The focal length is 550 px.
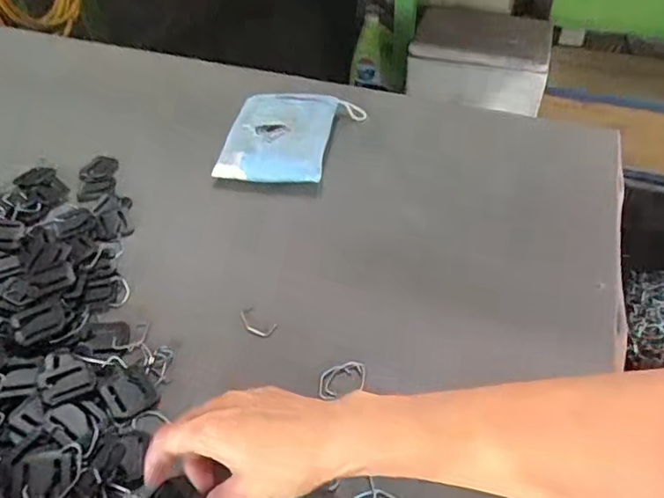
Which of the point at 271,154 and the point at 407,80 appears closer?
the point at 271,154

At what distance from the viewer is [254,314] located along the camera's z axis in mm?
475

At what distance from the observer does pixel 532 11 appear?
2.357m

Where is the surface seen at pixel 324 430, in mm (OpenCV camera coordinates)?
(-4, 102, 309)

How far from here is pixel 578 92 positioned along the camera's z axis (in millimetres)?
1602

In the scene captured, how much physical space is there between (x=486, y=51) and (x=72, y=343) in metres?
1.433

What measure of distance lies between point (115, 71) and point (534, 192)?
1.894 ft

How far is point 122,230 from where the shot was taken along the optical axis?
55.2 centimetres

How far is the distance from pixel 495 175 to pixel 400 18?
0.991m

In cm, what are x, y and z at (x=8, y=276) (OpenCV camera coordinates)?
(-29.3, 2.5, 49.8)

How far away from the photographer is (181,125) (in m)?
0.739

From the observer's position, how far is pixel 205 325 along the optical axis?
1.539 feet

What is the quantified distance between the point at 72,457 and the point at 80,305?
145mm

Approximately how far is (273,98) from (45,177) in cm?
27.5

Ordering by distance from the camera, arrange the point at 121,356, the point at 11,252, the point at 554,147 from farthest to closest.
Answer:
the point at 554,147, the point at 11,252, the point at 121,356

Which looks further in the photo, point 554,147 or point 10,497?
point 554,147

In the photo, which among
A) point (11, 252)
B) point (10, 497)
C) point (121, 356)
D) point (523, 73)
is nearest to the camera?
point (10, 497)

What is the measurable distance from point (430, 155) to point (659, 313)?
0.320 meters

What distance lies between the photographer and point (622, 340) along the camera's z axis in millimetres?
469

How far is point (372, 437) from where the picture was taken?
30.2cm

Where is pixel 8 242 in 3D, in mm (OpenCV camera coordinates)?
(-312, -6, 530)

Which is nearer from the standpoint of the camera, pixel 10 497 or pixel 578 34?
pixel 10 497

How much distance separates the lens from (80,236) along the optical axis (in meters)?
0.539
